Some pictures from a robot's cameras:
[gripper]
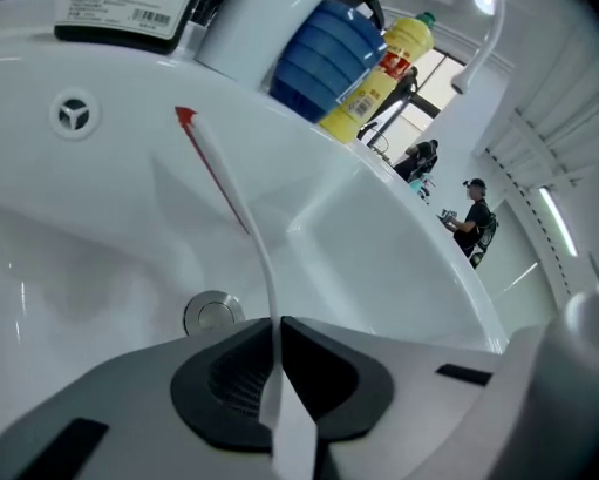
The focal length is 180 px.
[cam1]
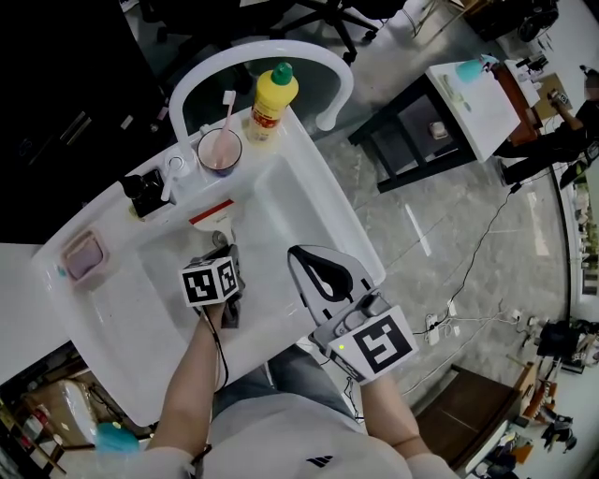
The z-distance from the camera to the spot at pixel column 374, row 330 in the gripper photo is 230 mm.
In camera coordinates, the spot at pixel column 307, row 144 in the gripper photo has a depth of 161 mm.
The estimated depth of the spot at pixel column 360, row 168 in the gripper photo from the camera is 226 mm.
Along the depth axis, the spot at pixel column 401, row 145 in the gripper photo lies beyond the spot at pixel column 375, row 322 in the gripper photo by 3579 mm.
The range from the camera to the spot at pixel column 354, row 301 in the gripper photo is 240 mm.
